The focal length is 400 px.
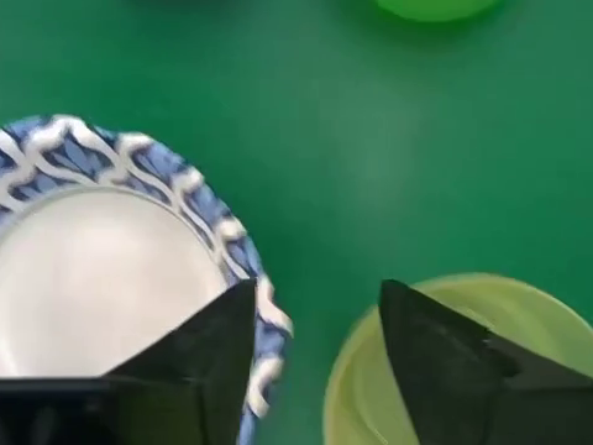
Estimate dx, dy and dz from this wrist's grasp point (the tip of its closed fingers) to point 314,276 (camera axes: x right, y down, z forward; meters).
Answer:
(0.002, 0.006, 0.085)

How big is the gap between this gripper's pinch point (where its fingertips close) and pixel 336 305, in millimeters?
88

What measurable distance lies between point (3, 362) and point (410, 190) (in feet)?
0.70

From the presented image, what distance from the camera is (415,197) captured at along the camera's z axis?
0.20m

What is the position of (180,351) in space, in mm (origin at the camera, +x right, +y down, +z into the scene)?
(-19, 21, 65)

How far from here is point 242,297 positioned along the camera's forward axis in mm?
92

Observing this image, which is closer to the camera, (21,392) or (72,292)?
(21,392)

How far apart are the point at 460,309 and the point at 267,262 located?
0.09 meters

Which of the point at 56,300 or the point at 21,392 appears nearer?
the point at 21,392

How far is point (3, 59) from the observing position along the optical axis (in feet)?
0.65

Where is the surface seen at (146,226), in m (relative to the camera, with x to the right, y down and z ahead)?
(-0.073, 0.002, 0.191)

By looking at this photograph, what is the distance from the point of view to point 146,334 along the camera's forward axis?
188 mm

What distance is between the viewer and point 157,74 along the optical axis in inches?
7.82

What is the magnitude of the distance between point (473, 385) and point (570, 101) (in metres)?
0.19

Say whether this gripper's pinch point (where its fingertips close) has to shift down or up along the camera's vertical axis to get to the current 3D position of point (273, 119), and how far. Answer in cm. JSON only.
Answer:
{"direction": "up", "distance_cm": 7.1}

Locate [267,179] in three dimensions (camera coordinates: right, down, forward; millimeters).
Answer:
(-14, -21, 196)

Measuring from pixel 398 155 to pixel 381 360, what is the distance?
0.10 meters

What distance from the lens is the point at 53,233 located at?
19.0 centimetres

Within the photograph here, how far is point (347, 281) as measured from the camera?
19.5 cm

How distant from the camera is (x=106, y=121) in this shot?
19.8 cm

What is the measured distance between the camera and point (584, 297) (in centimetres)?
19.7

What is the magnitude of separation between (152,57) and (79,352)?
0.491 ft

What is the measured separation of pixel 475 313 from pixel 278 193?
110 millimetres

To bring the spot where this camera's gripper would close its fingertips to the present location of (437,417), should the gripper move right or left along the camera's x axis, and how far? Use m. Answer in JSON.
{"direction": "right", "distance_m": 0.021}
